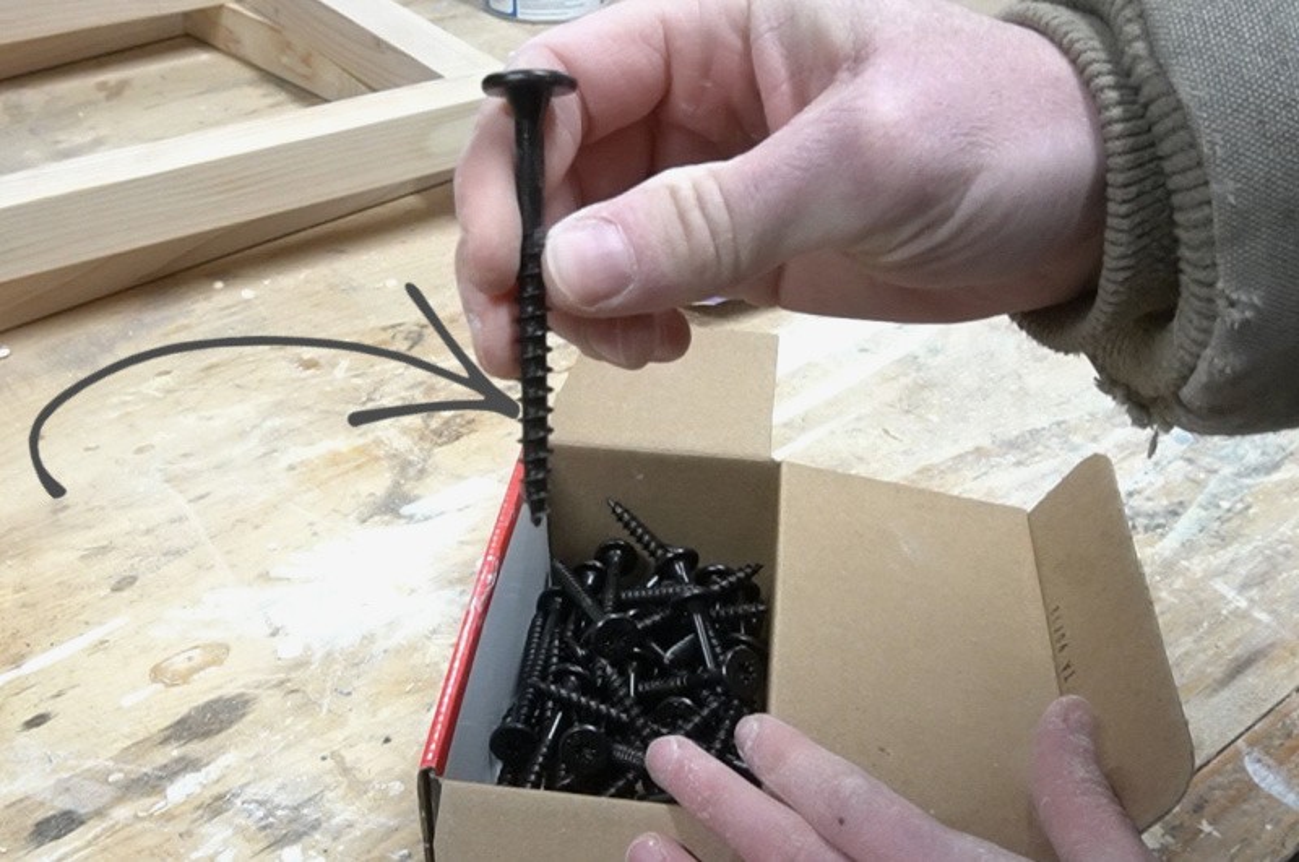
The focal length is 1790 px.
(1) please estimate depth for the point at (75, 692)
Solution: 418 mm
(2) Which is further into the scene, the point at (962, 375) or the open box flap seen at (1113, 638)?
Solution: the point at (962, 375)
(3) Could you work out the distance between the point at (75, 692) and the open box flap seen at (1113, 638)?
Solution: 237 mm
